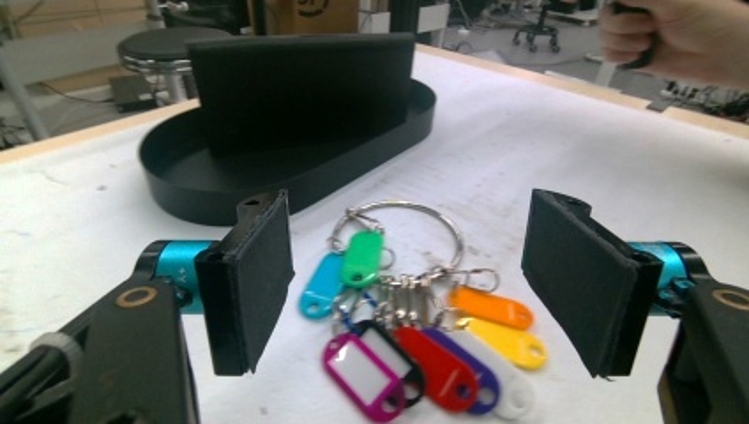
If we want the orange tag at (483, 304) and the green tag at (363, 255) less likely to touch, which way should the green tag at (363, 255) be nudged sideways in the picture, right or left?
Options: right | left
left

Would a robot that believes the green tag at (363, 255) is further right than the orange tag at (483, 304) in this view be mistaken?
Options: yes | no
yes

